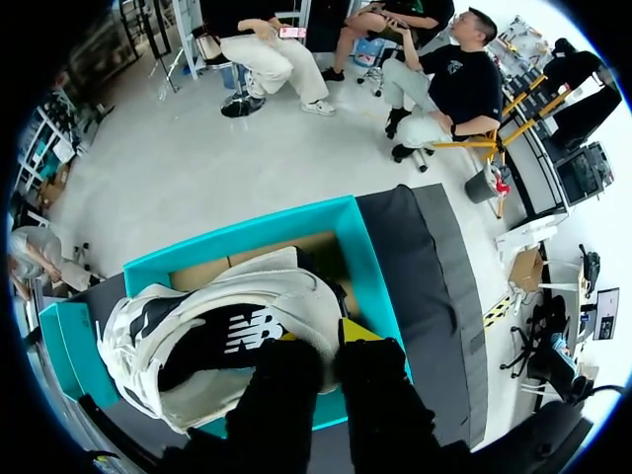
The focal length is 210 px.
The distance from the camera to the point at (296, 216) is 0.3 metres.
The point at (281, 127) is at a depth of 1.3 metres.
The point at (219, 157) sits 1.2 metres from the camera.
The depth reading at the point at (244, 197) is 1.2 metres.
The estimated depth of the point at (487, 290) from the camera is 1.3 metres.
